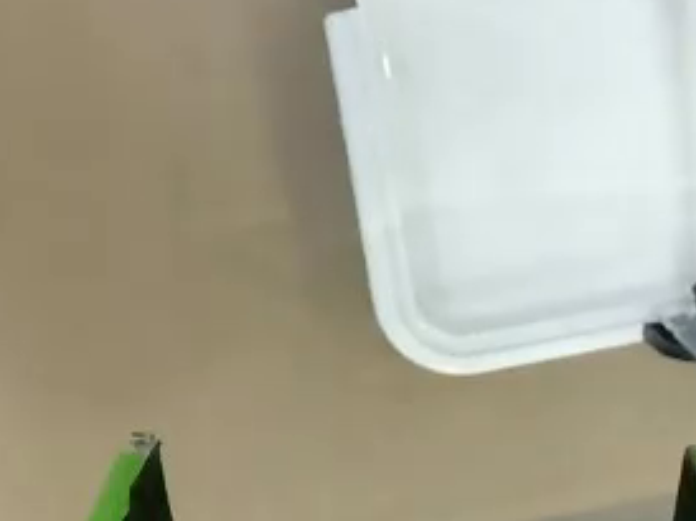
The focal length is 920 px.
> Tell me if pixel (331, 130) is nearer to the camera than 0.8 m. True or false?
True.
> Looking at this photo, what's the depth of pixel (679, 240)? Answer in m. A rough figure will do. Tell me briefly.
Looks like 0.44 m.
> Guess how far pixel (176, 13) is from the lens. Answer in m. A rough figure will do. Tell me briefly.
Roughly 0.41 m from the viewpoint.
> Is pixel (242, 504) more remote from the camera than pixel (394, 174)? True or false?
True.
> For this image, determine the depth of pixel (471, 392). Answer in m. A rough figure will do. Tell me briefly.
Depth: 0.48 m.
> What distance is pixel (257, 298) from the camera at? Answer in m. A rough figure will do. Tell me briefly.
About 0.46 m.
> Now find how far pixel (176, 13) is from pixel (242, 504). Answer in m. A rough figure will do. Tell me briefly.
Best guess: 0.26 m.
